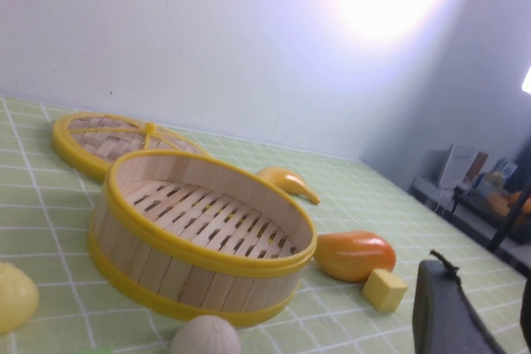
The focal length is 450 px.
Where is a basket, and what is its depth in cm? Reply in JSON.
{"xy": [202, 236], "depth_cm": 45.9}
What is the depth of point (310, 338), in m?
0.431
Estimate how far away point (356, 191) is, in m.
0.923
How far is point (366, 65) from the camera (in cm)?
101.4
